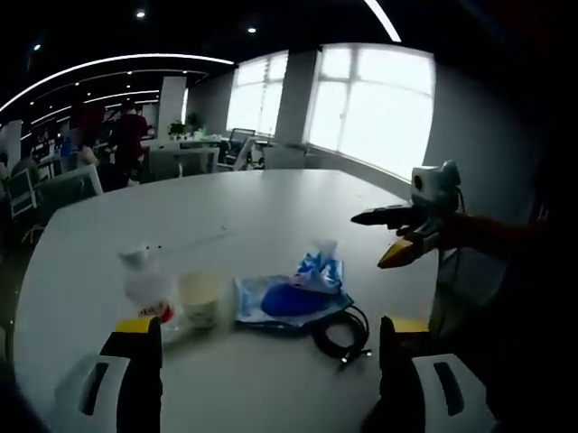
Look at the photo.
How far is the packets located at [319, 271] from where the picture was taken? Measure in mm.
356 millimetres or so.
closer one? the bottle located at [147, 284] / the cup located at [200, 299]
The cup sits closer.
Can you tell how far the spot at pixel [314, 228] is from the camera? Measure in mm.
It's about 577 millimetres away.
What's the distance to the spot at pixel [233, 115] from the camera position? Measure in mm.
Roughly 3953 millimetres from the viewpoint.
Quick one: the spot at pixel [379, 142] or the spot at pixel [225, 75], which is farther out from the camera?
The spot at pixel [225, 75].
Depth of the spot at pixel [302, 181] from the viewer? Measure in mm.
Around 941 millimetres.
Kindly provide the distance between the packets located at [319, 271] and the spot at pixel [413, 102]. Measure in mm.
It comes to 2393 millimetres.
